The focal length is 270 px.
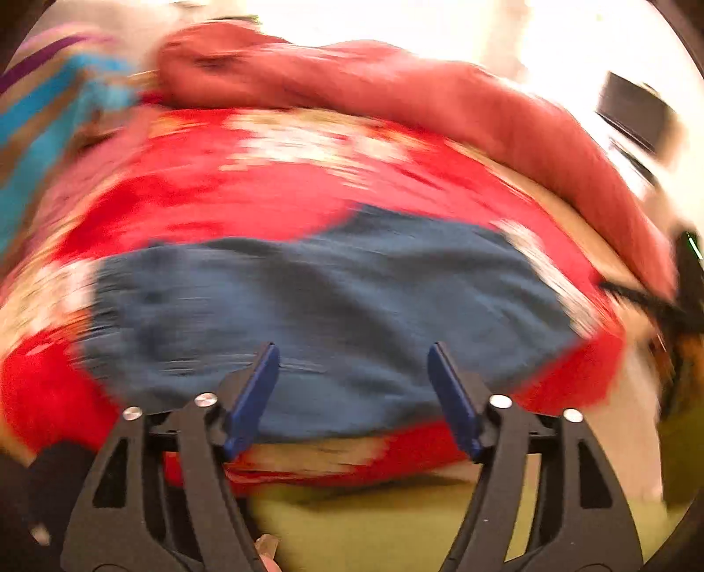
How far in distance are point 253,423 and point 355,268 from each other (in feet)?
0.566

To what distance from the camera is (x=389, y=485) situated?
0.553ft

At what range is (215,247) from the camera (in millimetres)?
206

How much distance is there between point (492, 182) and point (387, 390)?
1.777ft

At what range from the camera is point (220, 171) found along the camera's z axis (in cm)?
33.4

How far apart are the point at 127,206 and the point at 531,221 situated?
65.7 centimetres

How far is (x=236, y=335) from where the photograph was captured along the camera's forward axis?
0.154 meters

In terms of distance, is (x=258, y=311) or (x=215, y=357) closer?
(x=215, y=357)

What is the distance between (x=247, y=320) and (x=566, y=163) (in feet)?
3.115

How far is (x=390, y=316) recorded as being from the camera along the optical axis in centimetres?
21.4

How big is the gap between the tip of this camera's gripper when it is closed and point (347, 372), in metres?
0.048

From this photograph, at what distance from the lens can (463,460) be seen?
18.0 centimetres

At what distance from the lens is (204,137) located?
16.19 inches

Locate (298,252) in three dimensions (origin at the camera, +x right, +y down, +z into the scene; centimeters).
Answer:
(-4.4, -2.5, 22.5)

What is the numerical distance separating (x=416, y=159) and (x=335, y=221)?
1.090 feet

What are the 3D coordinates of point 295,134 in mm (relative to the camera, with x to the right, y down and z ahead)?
(-108, -284, 462)

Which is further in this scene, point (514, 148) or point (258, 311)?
point (514, 148)

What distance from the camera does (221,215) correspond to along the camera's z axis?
0.900 ft

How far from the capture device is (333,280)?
8.65 inches

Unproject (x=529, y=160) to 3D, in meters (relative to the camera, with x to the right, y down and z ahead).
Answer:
(0.575, -0.391, 0.674)

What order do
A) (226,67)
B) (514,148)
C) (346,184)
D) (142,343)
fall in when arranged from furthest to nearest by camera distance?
1. (514,148)
2. (226,67)
3. (346,184)
4. (142,343)

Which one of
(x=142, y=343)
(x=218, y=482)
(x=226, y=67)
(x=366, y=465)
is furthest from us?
(x=226, y=67)

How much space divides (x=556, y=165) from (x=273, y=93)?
0.868 m

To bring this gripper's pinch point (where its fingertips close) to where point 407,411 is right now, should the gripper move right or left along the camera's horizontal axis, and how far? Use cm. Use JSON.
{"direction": "right", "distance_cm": 3.6}

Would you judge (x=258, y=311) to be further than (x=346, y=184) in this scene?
No

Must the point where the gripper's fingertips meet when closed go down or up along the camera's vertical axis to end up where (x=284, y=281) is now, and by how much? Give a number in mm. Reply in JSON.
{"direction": "up", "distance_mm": 35}

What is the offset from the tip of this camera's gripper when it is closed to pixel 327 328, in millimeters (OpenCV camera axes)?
(-17, -1, 64)
